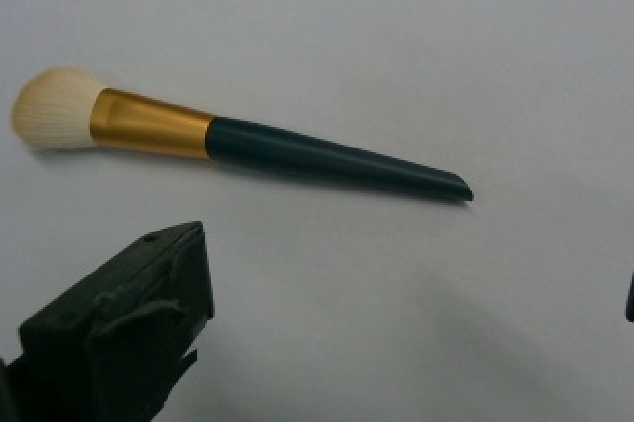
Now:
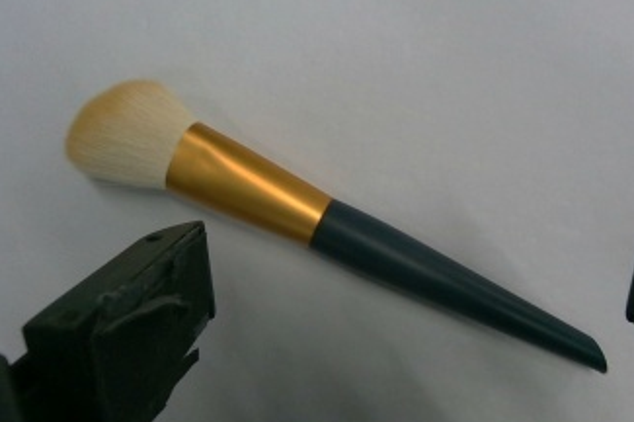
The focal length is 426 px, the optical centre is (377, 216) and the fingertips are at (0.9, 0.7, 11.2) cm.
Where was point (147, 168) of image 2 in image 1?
[74, 129]
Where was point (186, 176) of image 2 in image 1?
[106, 125]
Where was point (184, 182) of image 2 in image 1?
[105, 130]
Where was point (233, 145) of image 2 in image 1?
[136, 96]
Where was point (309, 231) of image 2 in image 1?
[202, 139]
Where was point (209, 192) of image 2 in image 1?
[126, 132]
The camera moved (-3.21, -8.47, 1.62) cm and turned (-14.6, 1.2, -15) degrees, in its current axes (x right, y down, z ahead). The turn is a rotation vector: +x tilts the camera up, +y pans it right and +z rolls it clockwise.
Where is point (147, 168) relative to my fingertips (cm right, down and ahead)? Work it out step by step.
Match in image 1: (74, 129)
Lens distortion: small
Without the rotation = (74, 129) rotated by (14.6, -1.2, 15) degrees = (76, -86)
Shift in y = -86 - 168 = -254 px
Pixels from centre = -86 - 216 = -302 px
Depth = (focal length * move down - pixels from centre * move ahead) / shift = (426 * (-8.47) - (-302) * 1.62) / (-254) = (-3608.22 - (-489.24)) / (-254) = -3118.98 / (-254) = 12.3 cm
Right of the camera = (x - centre x) * depth / focal length = (147 - 377) * 12.3 / 426 = -6.6 cm
Down from the camera = (y - centre y) * depth / focal length = (168 - 216) * 12.3 / 426 = -1.4 cm
From the fingertips = (right, down, depth) - fingertips = (-6.6, -1.4, 12.3) - (0.9, 0.7, 11.2) = (-7.5, -2.1, 1.1) cm
If I closed now, would that point be between the fingertips? no
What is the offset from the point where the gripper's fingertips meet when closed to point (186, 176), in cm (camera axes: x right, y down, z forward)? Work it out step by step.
Match in image 1: (106, 125)
Lens distortion: small
Without the rotation = (106, 125) rotated by (14.6, -1.2, 15) degrees = (113, -80)
Shift in y = -80 - 176 = -256 px
Pixels from centre = -80 - 216 = -296 px
Depth = (focal length * move down - pixels from centre * move ahead) / shift = (426 * (-8.47) - (-296) * 1.62) / (-256) = (-3608.22 - (-479.52)) / (-256) = -3128.7 / (-256) = 12.2 cm
Right of the camera = (x - centre x) * depth / focal length = (186 - 377) * 12.2 / 426 = -5.5 cm
Down from the camera = (y - centre y) * depth / focal length = (176 - 216) * 12.2 / 426 = -1.1 cm
From the fingertips = (right, down, depth) - fingertips = (-5.5, -1.1, 12.2) - (0.9, 0.7, 11.2) = (-6.4, -1.8, 1.0) cm
If I closed now, would that point be between the fingertips? no
